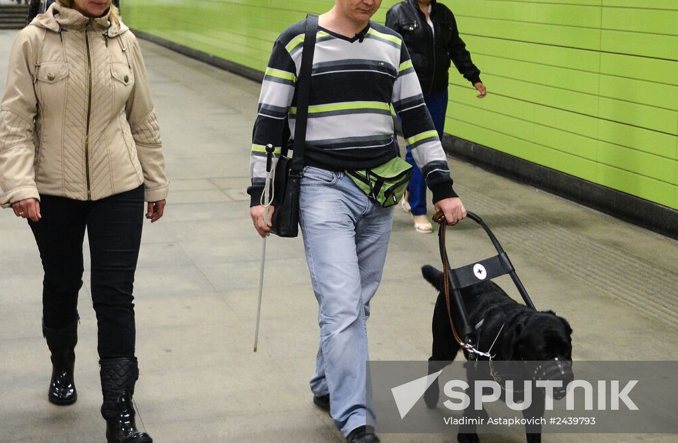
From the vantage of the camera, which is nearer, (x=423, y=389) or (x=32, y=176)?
(x=32, y=176)

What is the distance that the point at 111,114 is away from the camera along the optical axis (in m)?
3.49

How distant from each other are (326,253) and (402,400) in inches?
34.8

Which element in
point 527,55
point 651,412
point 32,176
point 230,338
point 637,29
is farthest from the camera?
point 527,55

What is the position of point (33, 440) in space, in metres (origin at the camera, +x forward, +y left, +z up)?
(3.63, 1.08, -0.78)

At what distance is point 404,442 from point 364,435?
323 mm

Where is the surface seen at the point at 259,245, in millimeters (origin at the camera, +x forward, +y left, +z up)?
(6481, 505, -155)

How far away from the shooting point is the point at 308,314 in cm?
513

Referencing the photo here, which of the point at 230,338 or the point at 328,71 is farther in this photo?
the point at 230,338

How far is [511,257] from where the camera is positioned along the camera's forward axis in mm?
6329

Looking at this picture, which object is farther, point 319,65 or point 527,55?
point 527,55

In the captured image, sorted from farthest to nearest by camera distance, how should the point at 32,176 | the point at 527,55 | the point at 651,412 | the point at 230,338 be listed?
1. the point at 527,55
2. the point at 230,338
3. the point at 651,412
4. the point at 32,176

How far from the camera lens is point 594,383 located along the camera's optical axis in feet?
14.2

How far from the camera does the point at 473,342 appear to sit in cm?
341

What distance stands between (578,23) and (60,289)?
18.2 ft

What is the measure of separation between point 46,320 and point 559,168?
5.50 metres

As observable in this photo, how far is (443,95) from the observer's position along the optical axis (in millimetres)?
6928

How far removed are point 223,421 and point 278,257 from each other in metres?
2.49

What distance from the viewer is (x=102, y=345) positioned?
3530 millimetres

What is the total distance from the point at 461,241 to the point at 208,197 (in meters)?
2.22

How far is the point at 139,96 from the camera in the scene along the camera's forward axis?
11.9ft

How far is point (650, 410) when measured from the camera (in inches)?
159

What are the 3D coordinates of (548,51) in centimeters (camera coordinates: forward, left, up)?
(854, -176, 143)
